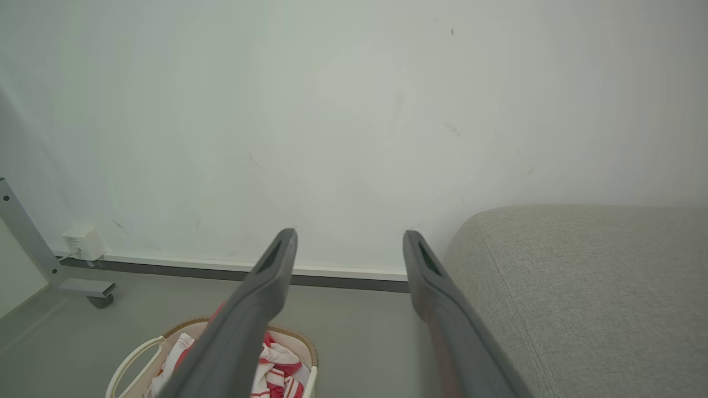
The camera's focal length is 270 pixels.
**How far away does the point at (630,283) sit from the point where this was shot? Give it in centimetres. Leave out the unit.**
25.2

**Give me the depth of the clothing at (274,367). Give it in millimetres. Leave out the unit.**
452

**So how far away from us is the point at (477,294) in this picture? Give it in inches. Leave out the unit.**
13.4

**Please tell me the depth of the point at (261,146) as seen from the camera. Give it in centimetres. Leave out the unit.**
59.1

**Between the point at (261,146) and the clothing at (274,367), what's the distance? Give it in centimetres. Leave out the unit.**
44.1

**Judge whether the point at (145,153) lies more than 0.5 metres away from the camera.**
Yep.

